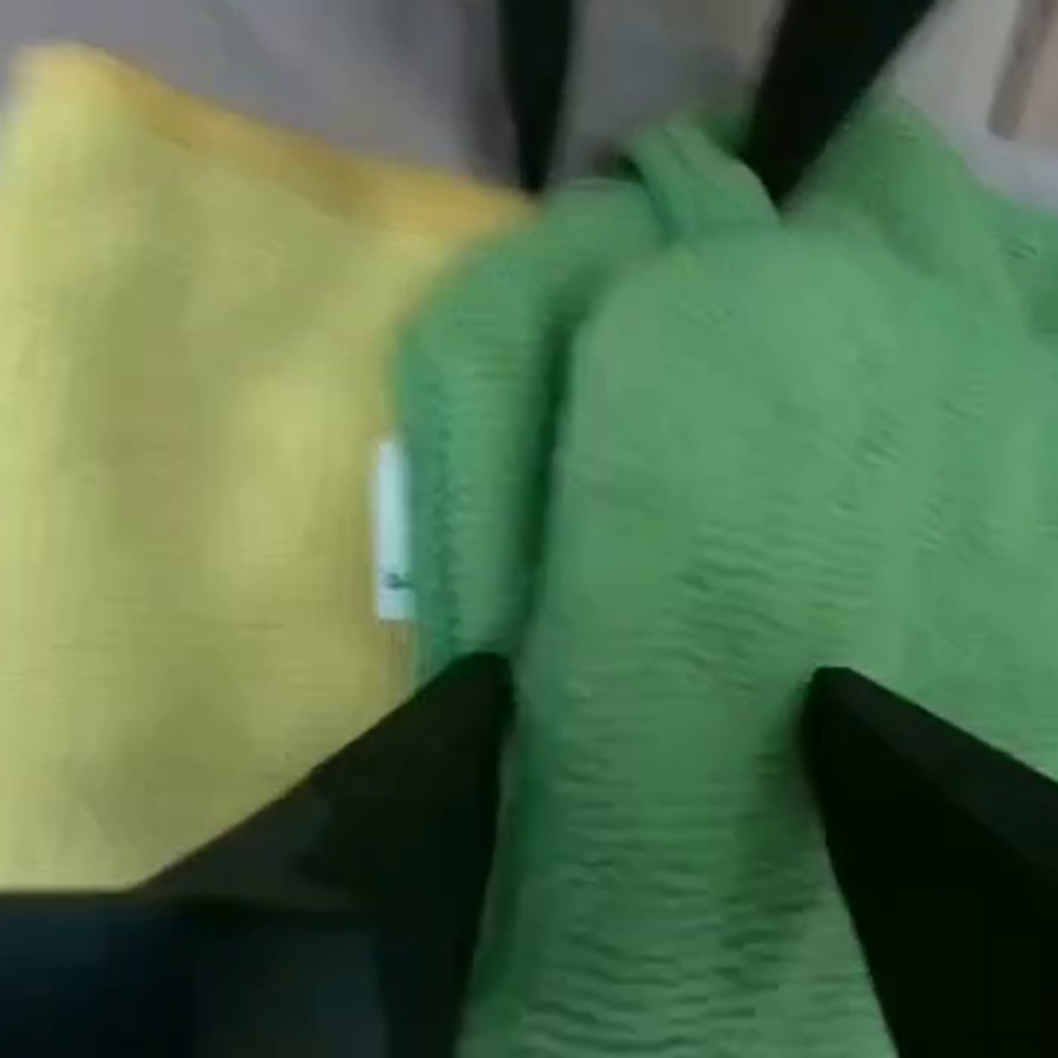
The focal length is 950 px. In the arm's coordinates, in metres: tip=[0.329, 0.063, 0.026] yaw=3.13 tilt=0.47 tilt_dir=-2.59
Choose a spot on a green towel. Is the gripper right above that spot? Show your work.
Green towel: pixel (659, 733)
Going straight down, the gripper lands at: (659, 694)
Error right in the image ≈ -0.007 m
Error up in the image ≈ 0.000 m
Image right, in the arm's axes = (cos(yaw), sin(yaw)) = (cos(3.13), sin(3.13)) = (-1.000, 0.012)
Image up, in the arm's axes = (-sin(yaw), cos(yaw)) = (-0.012, -1.000)
Move = error right · image right + error up · image up = -0.007 · (-1.000, 0.012) + 0.000 · (-0.012, -1.000) = (0.007, 0.000) m
New position = tip + move = (0.329, 0.063) + (0.007, 0.000) = (0.336, 0.063) m
Length of the move = √(0.007² + 0.000²) = 0.007 m
Lined up (within 0.02 m)? 0.007 < 0.02, so yes
